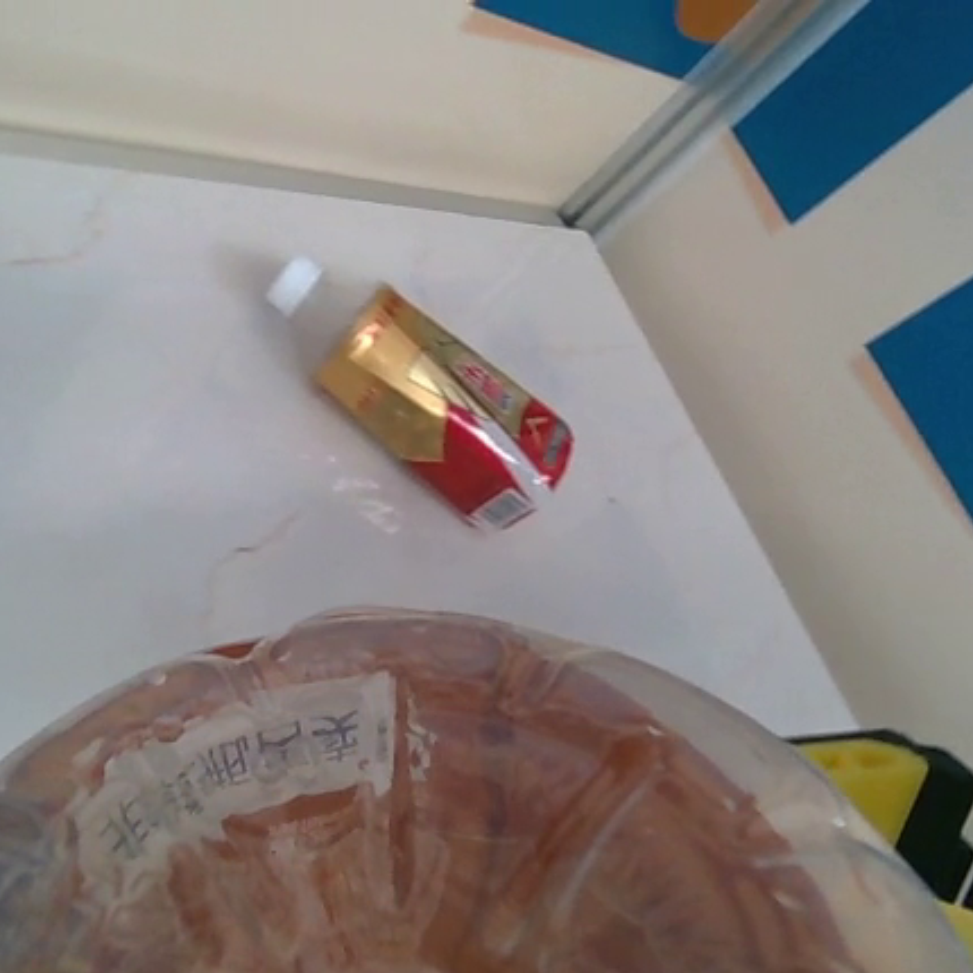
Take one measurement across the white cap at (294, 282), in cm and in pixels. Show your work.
Real size ≈ 3.0 cm
Edge pixels: (276, 306), (313, 260)
Size in pixels = sqrt((313 - 276)^2 + (306 - 260)^2) = 59 px
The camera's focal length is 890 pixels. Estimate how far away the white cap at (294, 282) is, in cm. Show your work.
Depth = focal length * real size / size in pixels = 890 * 3.0 / 59 = 45.3 cm
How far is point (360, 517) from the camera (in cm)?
46.7
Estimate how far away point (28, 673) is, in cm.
33.4
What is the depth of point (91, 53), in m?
0.446
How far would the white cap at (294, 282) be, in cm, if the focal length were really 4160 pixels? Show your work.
Depth = focal length * real size / size in pixels = 4160 * 3.0 / 59 = 211.5 cm
